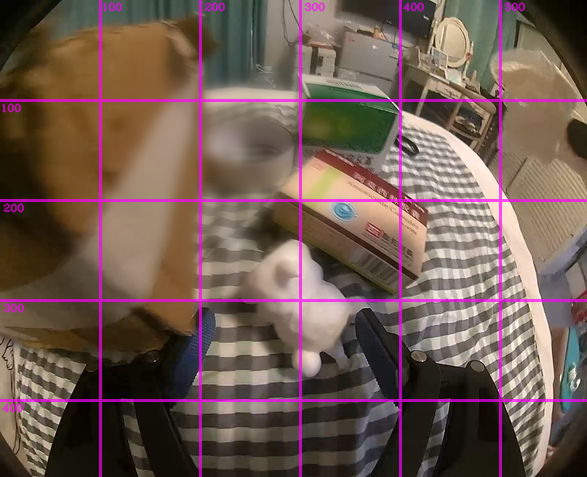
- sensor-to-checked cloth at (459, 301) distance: 14 centimeters
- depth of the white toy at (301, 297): 11 centimeters
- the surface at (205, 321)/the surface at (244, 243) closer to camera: the surface at (205, 321)
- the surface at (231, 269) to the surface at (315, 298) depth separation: 4 centimeters
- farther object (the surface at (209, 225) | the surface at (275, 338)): the surface at (209, 225)
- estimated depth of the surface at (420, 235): 14 centimeters
